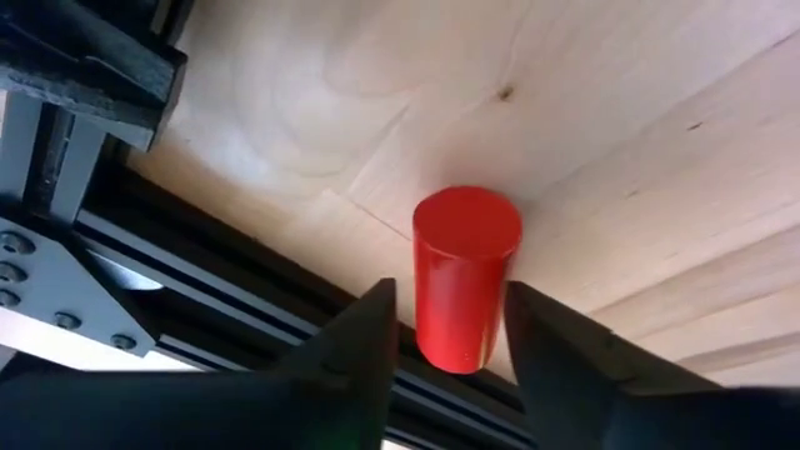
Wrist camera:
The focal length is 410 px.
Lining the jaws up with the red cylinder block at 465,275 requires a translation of 0.6 cm right and 1.0 cm up.
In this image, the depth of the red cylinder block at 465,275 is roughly 10.2 cm.
